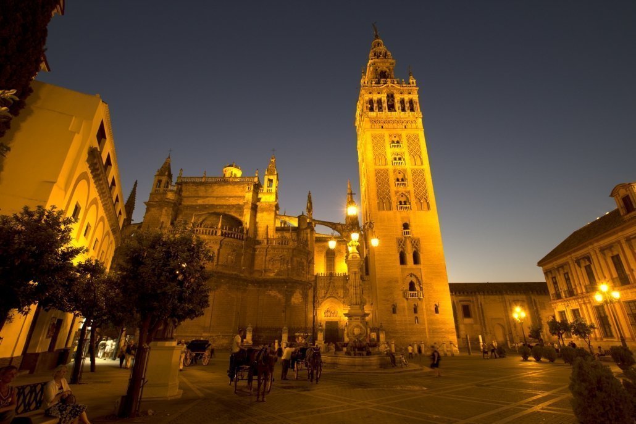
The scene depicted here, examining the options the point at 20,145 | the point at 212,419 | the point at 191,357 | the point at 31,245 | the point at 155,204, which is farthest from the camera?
the point at 155,204

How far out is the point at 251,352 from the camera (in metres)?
8.29

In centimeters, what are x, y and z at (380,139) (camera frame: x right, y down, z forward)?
(818, -960, 3838)

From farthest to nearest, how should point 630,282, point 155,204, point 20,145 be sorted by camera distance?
point 155,204
point 630,282
point 20,145

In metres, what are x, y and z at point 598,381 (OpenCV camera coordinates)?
(4.19, 2.54, 4.35)

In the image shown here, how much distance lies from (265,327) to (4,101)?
25011 millimetres

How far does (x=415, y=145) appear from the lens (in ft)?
124

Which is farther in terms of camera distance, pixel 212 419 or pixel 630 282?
pixel 630 282

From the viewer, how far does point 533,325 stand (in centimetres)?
3881

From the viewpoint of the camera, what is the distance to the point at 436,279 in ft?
102

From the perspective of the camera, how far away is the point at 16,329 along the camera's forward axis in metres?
10.3

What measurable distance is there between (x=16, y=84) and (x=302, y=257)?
85.3ft

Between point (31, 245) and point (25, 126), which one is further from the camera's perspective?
point (25, 126)

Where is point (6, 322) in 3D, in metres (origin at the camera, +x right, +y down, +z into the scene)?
(-10.41, 3.69, 9.73)

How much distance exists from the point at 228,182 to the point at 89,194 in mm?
21798

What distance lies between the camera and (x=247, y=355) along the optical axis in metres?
8.38

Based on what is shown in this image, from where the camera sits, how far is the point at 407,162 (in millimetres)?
36781

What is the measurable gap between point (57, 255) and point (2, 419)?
170 inches

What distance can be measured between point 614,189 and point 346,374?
25.2m

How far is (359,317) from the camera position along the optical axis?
588 inches

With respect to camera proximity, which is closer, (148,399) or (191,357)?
(148,399)

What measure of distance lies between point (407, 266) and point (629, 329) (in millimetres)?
16702

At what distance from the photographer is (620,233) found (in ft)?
69.8
